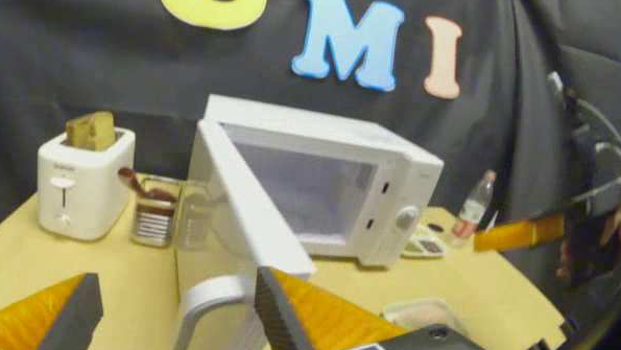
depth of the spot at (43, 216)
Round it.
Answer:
Somewhere near 43 centimetres.
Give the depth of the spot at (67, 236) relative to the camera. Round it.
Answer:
Around 47 centimetres.
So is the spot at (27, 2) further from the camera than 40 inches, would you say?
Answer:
No
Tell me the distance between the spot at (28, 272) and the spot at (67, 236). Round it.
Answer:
About 13 centimetres, straight-line.
